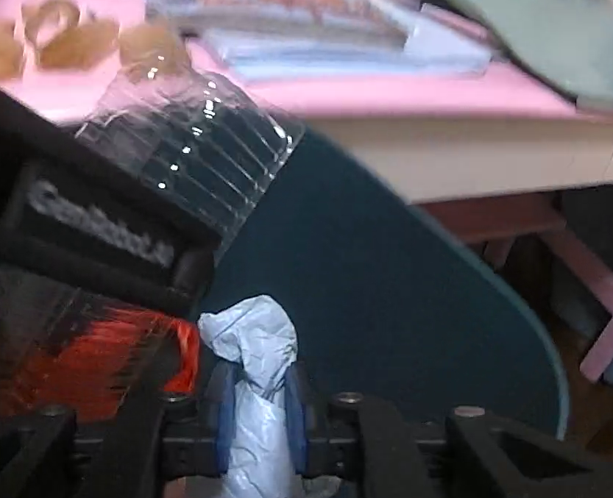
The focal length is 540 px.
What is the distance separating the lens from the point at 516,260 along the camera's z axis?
55.19 inches

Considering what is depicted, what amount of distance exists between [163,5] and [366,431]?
0.326 meters

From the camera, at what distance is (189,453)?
8.7 cm

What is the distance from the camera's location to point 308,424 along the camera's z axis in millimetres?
97

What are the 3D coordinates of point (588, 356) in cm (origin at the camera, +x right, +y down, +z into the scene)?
(67.6, 25.5, 117.2)

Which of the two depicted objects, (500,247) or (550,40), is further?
(500,247)

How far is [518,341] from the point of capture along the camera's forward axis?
0.191 meters

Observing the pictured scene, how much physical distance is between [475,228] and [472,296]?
0.986 m

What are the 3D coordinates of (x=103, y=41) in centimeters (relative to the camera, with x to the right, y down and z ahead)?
(-11.5, -12.0, 28.5)

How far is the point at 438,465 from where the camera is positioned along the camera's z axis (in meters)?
0.086

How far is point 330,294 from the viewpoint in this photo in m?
0.274

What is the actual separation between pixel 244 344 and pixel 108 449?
62 millimetres

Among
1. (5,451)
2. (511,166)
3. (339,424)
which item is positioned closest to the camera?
(5,451)

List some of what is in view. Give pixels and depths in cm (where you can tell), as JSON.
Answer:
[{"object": "crumpled white tissue", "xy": [252, 355], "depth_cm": 13.2}, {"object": "teal bin", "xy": [418, 274], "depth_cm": 23.1}, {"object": "clear pack", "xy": [190, 157]}]

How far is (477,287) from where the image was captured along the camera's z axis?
0.680ft

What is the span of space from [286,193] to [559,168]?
302 mm

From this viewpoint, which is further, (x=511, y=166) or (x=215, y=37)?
(x=511, y=166)

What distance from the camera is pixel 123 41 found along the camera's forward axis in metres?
0.286
